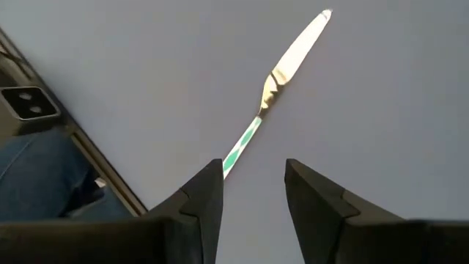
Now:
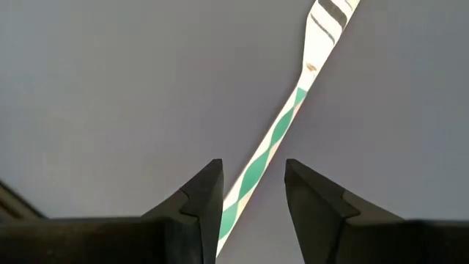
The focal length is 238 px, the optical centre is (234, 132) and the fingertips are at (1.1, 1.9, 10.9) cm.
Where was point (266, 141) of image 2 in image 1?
[237, 144]
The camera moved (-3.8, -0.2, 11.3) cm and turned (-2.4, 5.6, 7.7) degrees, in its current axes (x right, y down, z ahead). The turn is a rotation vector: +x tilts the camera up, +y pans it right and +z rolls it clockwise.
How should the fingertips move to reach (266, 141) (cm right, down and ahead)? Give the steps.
Same point in image 1: (237, 144)
Lens distortion: small
With the camera's turn undone = (237, 144) rotated by (2.4, -5.6, -7.7) degrees = (215, 135)
Parallax in x = 215 - 266 = -51 px
Pixels from centre = 215 - 234 = -19 px
Depth = (focal length * move right - pixels from centre * move ahead) / parallax = (238 * (-3.8) - (-19) * 11.3) / (-51) = (-904.4 - (-214.7)) / (-51) = -689.7 / (-51) = 13.5 cm
Right of the camera = (x - centre x) * depth / focal length = (266 - 234) * 13.5 / 238 = 1.8 cm
Down from the camera = (y - centre y) * depth / focal length = (141 - 132) * 13.5 / 238 = 0.5 cm
From the fingertips = (right, down, depth) - fingertips = (1.8, 0.5, 13.5) - (1.1, 1.9, 10.9) = (0.7, -1.4, 2.6) cm
Between the fingers? no
